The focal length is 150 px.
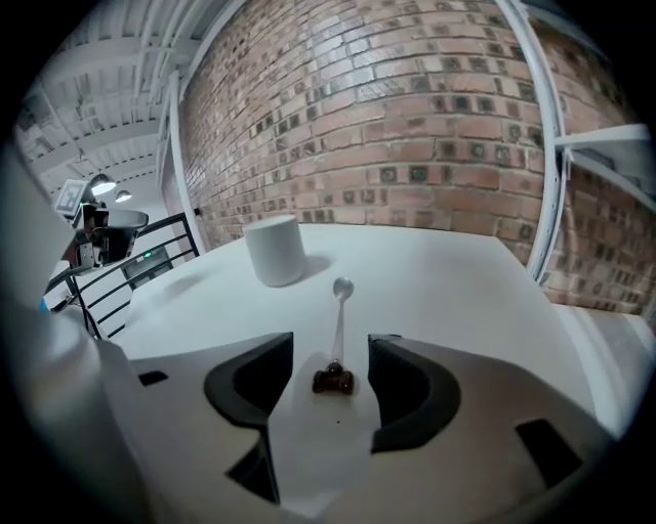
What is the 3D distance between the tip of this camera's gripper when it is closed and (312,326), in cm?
4.9

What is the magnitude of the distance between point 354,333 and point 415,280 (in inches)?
4.64

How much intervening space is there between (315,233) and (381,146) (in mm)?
313

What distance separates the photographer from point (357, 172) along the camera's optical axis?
42.1 centimetres

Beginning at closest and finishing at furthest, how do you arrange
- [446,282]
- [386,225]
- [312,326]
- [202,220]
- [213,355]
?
1. [213,355]
2. [312,326]
3. [446,282]
4. [386,225]
5. [202,220]

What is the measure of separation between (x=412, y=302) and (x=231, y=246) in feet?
1.78

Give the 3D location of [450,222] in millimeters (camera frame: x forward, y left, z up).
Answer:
(340, -322, 94)

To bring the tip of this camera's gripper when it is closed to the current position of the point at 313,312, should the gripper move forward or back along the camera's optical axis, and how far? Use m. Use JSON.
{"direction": "forward", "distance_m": 0.062}

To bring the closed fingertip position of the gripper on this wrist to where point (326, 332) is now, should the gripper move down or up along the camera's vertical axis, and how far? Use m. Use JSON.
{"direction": "down", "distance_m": 0.020}

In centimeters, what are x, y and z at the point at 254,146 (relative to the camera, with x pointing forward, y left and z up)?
(58.7, 34.3, 52.0)

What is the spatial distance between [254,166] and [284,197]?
9.83 inches

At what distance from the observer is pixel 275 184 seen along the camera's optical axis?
61.7 cm

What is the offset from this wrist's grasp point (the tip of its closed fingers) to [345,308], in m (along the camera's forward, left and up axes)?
(0.062, -0.027, -0.004)

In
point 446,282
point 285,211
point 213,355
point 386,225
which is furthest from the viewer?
point 285,211

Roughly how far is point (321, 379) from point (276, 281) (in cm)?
15.1

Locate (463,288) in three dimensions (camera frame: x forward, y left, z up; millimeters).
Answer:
(160, -176, -39)

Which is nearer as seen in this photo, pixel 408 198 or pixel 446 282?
pixel 446 282

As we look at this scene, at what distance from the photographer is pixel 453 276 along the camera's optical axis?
0.18 metres

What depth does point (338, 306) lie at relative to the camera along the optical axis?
17.3cm

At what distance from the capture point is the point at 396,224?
427 millimetres

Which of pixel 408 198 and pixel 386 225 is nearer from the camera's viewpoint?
pixel 408 198

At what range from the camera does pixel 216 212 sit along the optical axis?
3.586 feet

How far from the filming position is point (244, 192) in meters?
0.77

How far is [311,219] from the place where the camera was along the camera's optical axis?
1.938ft

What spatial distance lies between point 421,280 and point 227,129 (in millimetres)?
1148

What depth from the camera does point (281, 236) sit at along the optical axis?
19.3 centimetres

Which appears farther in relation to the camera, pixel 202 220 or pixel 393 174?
pixel 202 220
